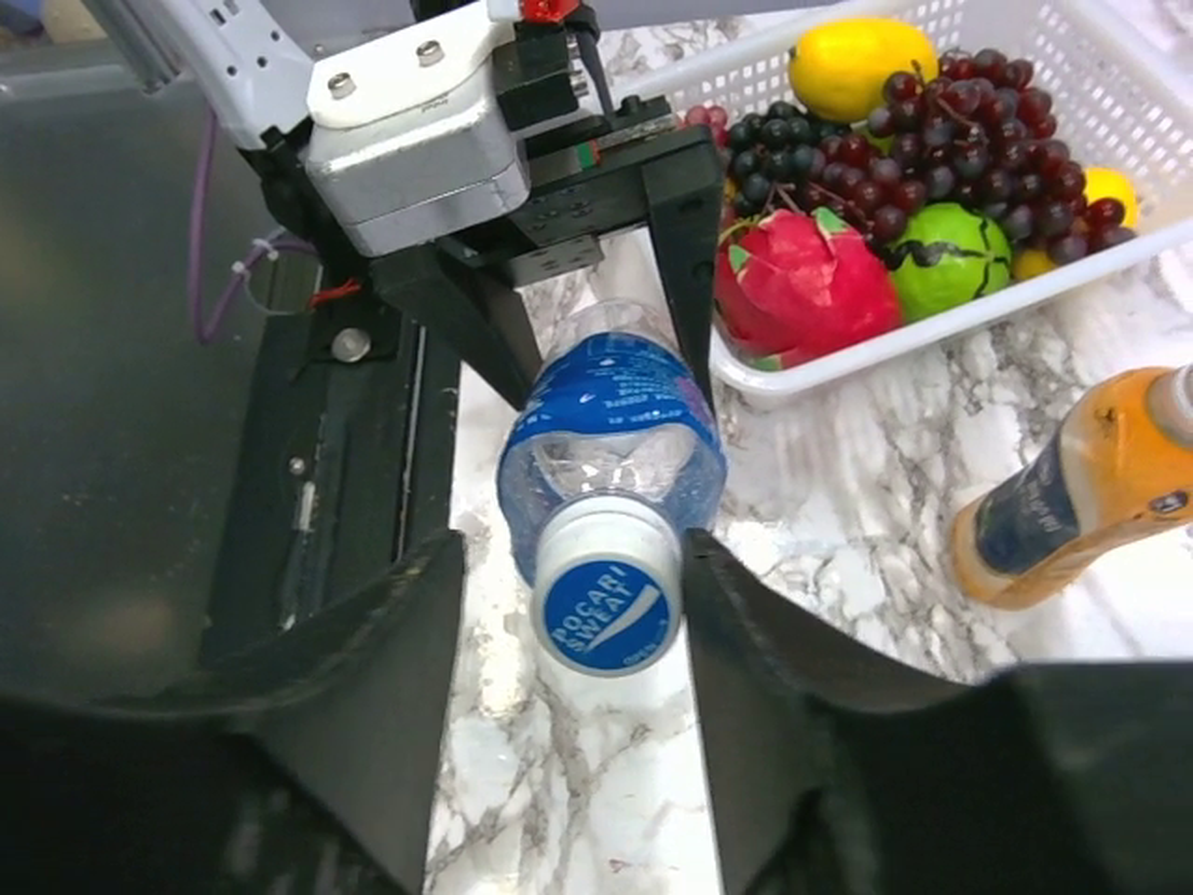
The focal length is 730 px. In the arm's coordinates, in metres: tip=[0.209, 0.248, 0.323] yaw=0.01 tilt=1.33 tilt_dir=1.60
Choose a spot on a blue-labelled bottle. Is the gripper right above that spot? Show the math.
Blue-labelled bottle: at (610, 467)
Spot straight below the gripper: (571, 548)
Error right in the image ~ 0.007 m
Error up in the image ~ 0.021 m
Image right, in the arm's axes = (cos(yaw), sin(yaw)) = (cos(0.01), sin(0.01)) = (1.000, 0.010)
Image up, in the arm's axes = (-sin(yaw), cos(yaw)) = (-0.010, 1.000)
Move = error right * image right + error up * image up = 0.007 * (1.000, 0.010) + 0.021 * (-0.010, 1.000) = (0.007, 0.021) m
New position = tip + move = (0.209, 0.248) + (0.007, 0.021) = (0.216, 0.269) m
Distance to move = sqrt(0.007**2 + 0.021**2) = 0.022 m
Lined up (within 0.02 m)? 0.022 >= 0.02, so no
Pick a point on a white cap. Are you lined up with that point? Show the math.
White cap: at (606, 610)
Spot straight below the gripper: (571, 548)
Error right in the image ~ 0.007 m
Error up in the image ~ -0.014 m
Image right, in the arm's axes = (cos(yaw), sin(yaw)) = (cos(0.01), sin(0.01)) = (1.000, 0.010)
Image up, in the arm's axes = (-sin(yaw), cos(yaw)) = (-0.010, 1.000)
Move = error right * image right + error up * image up = 0.007 * (1.000, 0.010) + (-0.014) * (-0.010, 1.000) = (0.007, -0.014) m
New position = tip + move = (0.209, 0.248) + (0.007, -0.014) = (0.216, 0.234) m
Distance to move = sqrt(0.007**2 + (-0.014)**2) = 0.016 m
Lined up (within 0.02 m)? 0.016 < 0.02, so yes
